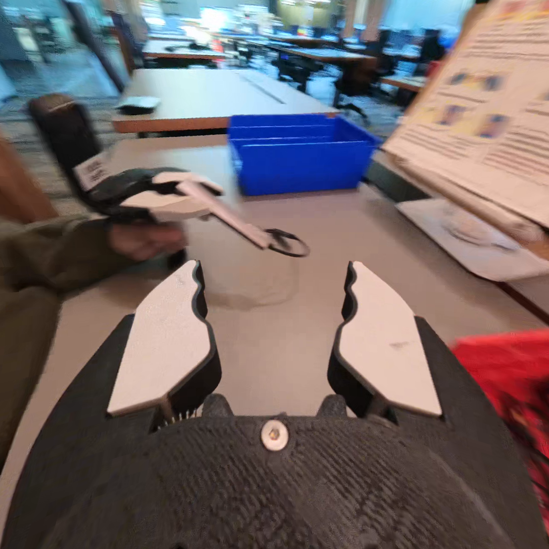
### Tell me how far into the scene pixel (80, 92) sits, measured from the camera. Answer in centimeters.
383.9 cm

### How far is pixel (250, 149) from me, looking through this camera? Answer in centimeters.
41.4 cm

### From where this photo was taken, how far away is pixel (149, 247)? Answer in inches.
11.5 in

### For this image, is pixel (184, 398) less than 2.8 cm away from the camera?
no

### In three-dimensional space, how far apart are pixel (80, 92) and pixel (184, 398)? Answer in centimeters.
582.4 cm

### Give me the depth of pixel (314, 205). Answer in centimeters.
47.8 cm

